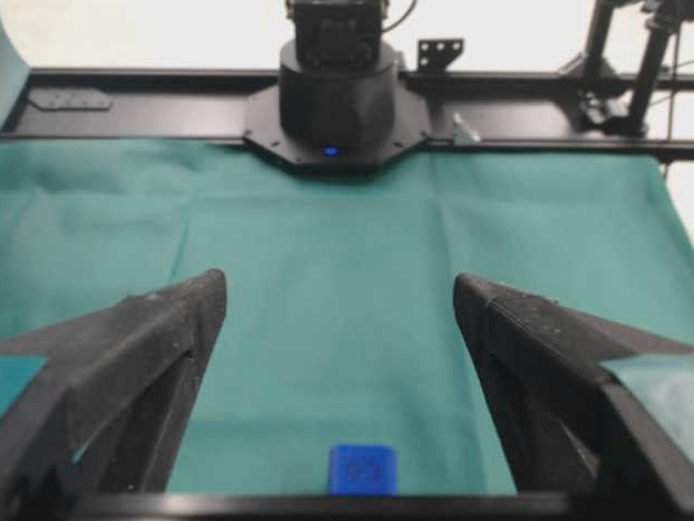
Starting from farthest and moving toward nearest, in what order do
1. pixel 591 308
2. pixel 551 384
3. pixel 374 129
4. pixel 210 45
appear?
pixel 210 45
pixel 374 129
pixel 591 308
pixel 551 384

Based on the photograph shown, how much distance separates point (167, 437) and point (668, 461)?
8.6 cm

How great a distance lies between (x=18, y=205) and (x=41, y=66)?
0.288 m

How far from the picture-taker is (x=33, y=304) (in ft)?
1.819

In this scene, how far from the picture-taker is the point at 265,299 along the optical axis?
0.565 metres

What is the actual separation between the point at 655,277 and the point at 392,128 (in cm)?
29.5

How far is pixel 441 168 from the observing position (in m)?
0.709

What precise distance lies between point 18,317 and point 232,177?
24.4 cm

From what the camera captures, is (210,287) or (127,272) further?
(127,272)

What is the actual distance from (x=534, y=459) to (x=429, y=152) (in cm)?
62.3

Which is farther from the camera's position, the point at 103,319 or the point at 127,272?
the point at 127,272

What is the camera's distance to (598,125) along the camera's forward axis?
0.789m

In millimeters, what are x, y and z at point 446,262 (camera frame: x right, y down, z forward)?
(85, 1, 603)

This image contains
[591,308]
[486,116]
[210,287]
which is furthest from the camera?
[486,116]

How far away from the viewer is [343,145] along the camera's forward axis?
0.701 metres

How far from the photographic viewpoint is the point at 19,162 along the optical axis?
70.0 centimetres

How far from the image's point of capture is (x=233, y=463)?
0.447 metres

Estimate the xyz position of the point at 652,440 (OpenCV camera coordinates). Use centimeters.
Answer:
(3.8, 2.3, 8.8)

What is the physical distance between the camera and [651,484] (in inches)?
3.42

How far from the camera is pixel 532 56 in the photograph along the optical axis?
992mm

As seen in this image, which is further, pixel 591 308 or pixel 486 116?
pixel 486 116

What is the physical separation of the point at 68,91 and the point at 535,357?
0.838 m

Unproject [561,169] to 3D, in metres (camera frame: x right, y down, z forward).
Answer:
(0.216, -0.092, 0.711)
